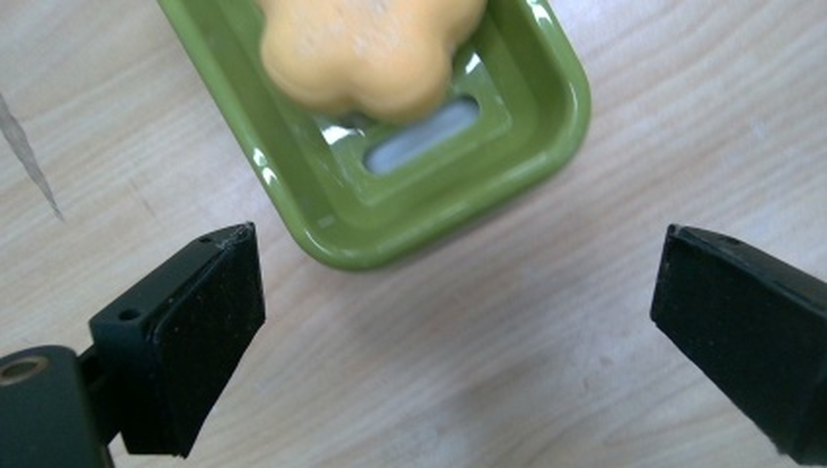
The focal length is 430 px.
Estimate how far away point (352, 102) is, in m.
0.114
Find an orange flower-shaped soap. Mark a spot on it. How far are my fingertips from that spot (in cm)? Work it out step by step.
Where the fingertips would meet: at (449, 262), depth ≈ 11.4 cm
Orange flower-shaped soap: at (357, 53), depth ≈ 10.6 cm
Ahead = object depth - fingertip depth = 10.6 - 11.4 = -0.8 cm
Right of the fingertips ≈ -2.4 cm
Down from the fingertips ≈ -5.3 cm
Total distance = √(ahead² + right² + down²) = √((-0.8)² + (-2.4)² + (-5.3)²) = 5.9 cm
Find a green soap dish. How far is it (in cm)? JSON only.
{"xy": [363, 215], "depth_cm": 14.6}
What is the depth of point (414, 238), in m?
0.122
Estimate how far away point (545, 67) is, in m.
0.131
